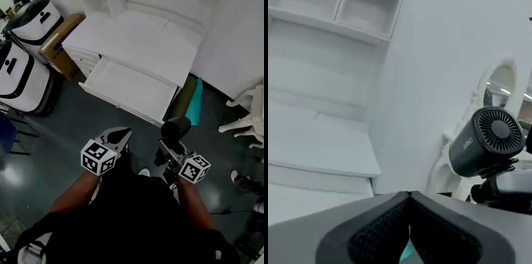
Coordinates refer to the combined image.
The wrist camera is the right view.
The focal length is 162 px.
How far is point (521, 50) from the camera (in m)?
1.50
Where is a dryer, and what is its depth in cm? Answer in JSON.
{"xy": [487, 141], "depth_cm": 17.6}
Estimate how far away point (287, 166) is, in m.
0.43
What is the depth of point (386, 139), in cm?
119.2
